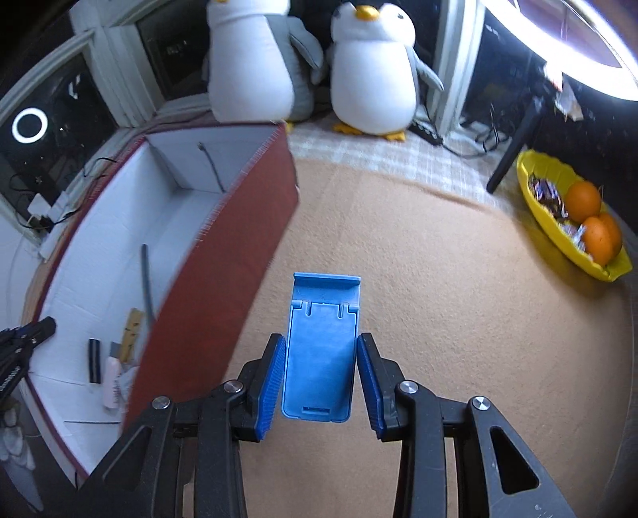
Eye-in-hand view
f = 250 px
Q: Which one is more in the foreground, pixel 374,87 or pixel 336,150?
A: Should be pixel 374,87.
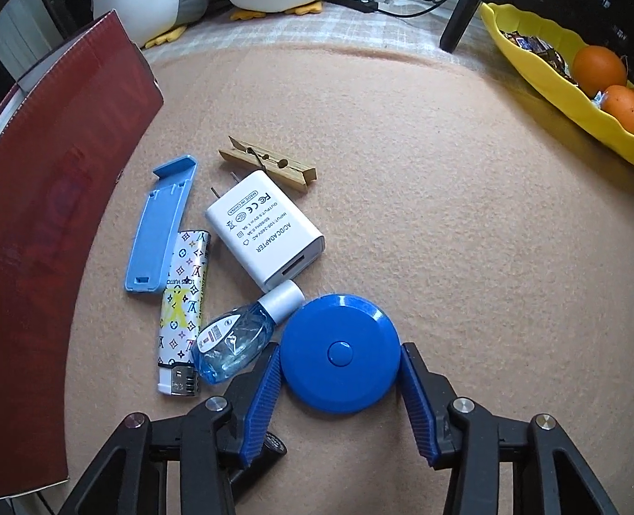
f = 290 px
Q: Which one is more in the foreground, pixel 196,248 or pixel 377,460?
A: Should be pixel 377,460.
